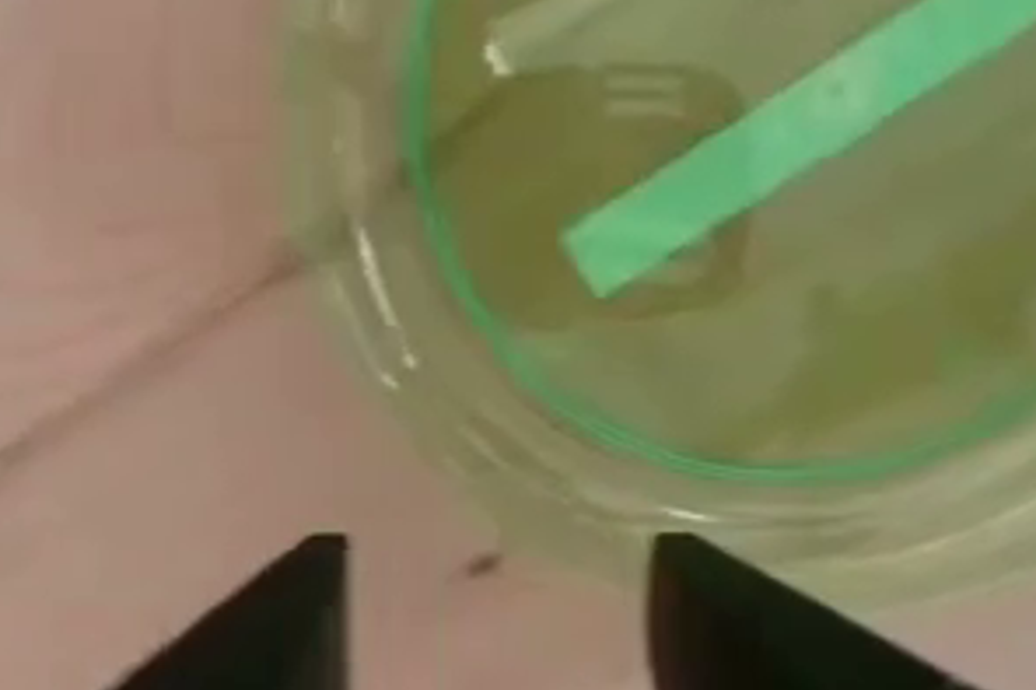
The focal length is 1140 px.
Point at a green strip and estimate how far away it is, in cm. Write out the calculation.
Location: (890, 64)
Edges: (868, 30), (914, 100)
Size in pixels = sqrt((914 - 868)^2 + (100 - 30)^2) = 84 px
Physical size: about 1.2 cm
Distance = focal length * physical size / size in pixels = 1140 * 1.2 / 84 = 16.3 cm
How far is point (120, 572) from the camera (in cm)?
17.3
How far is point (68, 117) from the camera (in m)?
0.151
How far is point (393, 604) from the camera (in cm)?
17.8
